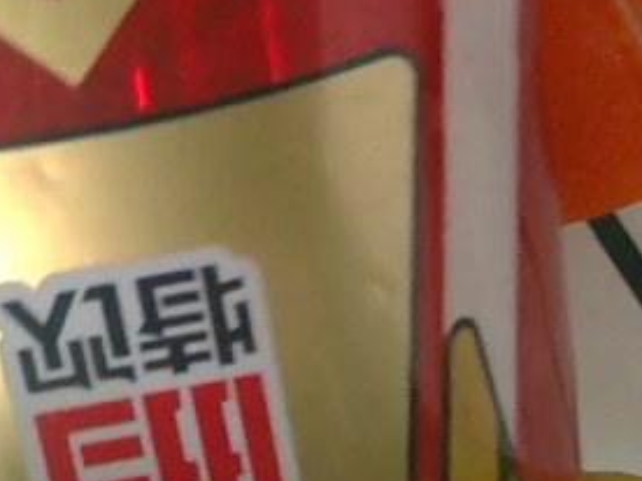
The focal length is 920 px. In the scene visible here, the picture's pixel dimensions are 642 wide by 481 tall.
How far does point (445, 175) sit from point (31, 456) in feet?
0.11

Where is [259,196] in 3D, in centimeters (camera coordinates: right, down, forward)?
(-0.4, -0.3, 5.5)

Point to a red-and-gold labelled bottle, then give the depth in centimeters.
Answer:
(112, 203), 5.3 centimeters

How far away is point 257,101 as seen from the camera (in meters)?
0.05

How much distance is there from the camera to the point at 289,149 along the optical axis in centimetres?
5.6

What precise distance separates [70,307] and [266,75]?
0.02 metres

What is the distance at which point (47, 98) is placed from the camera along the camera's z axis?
0.05 metres

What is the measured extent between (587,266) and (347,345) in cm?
7.8

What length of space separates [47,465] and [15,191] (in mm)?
17

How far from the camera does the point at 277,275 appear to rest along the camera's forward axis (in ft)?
0.18

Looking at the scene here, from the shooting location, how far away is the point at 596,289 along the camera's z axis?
0.430 feet

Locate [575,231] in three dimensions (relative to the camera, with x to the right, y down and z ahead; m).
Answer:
(0.033, -0.001, 0.129)

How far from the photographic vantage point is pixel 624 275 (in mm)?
132

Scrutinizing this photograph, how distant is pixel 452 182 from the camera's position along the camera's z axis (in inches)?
2.49

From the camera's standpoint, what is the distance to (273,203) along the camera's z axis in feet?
0.18

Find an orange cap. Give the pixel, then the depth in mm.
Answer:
(626, 73), 94 mm
